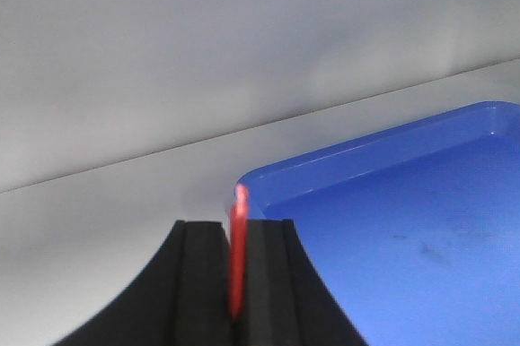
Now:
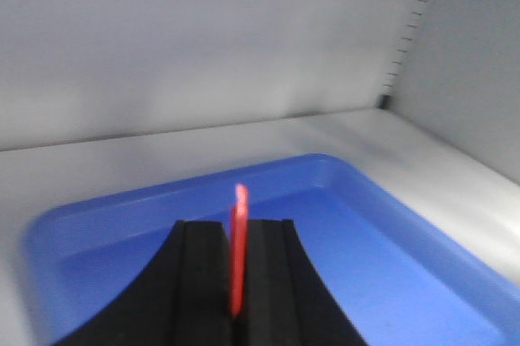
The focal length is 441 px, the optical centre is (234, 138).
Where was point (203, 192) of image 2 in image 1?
[370, 149]
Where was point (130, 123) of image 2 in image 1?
[298, 102]
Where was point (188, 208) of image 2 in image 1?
[358, 164]
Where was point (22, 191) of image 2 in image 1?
[225, 165]
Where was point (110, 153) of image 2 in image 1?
[286, 130]
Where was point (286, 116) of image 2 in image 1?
[452, 73]
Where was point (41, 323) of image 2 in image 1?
hidden
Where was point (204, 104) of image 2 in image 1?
[363, 75]
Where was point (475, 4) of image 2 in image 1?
out of view
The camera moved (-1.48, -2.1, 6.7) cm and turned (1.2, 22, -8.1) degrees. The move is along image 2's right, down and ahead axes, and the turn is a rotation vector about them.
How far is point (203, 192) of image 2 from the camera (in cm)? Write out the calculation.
Same point in image 1: (370, 149)
Lens distortion: small
Without the rotation = (370, 149) rotated by (-1.2, -22, 8.1) degrees = (194, 164)
Disparity in y = 164 − 192 = -28 px
Pixels from centre = 164 − 138 = 26 px
Depth = (focal length × move down − pixels from centre × move ahead) ÷ disparity = (441 × (-2.1) − 26 × 6.7) ÷ (-28) = (-926.1 − 174.2) ÷ (-28) = -1100.3 ÷ (-28) = 39.3 cm
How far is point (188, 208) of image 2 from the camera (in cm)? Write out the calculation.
Same point in image 1: (358, 164)
Lens distortion: small
Without the rotation = (358, 164) rotated by (-1.2, -22, 8.1) degrees = (181, 177)
Disparity in y = 177 − 208 = -31 px
Pixels from centre = 177 − 138 = 39 px
Depth = (focal length × move down − pixels from centre × move ahead) ÷ disparity = (441 × (-2.1) − 39 × 6.7) ÷ (-31) = (-926.1 − 261.3) ÷ (-31) = -1187.4 ÷ (-31) = 38.3 cm
